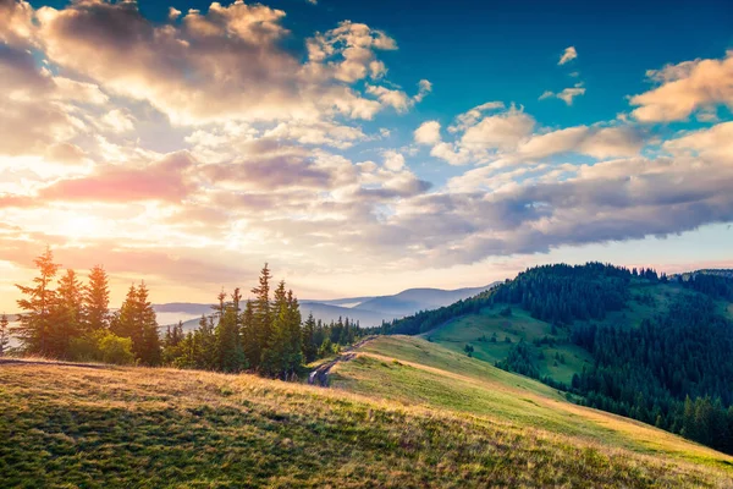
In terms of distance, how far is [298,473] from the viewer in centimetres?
1518

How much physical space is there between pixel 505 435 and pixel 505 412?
21394mm

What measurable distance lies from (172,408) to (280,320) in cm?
3554

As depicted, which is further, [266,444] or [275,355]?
[275,355]

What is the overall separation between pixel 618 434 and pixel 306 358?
49371mm

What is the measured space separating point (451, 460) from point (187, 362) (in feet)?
170

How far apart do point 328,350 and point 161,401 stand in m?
60.7

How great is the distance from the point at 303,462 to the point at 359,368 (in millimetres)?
34431

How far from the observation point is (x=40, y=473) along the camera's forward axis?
1263 centimetres

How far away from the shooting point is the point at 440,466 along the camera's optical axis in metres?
17.4

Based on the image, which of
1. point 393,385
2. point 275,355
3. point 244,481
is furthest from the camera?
point 275,355

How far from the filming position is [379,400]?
29.7 metres

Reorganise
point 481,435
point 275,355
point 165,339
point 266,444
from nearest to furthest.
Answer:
point 266,444
point 481,435
point 275,355
point 165,339

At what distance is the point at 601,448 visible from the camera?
2430 centimetres

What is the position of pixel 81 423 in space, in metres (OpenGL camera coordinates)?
(-11.88, -7.46, -16.03)

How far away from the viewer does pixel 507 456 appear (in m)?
19.6

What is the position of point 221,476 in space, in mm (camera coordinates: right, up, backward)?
(-5352, -8559, -14227)

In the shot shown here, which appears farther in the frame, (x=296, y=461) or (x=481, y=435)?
(x=481, y=435)

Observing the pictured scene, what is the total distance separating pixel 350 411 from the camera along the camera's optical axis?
76.6ft

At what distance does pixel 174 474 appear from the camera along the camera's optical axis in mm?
14008

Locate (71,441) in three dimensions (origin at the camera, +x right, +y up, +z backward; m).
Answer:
(-11.21, -7.50, -14.62)

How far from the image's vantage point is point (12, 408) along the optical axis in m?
15.8

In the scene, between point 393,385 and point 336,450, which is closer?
point 336,450
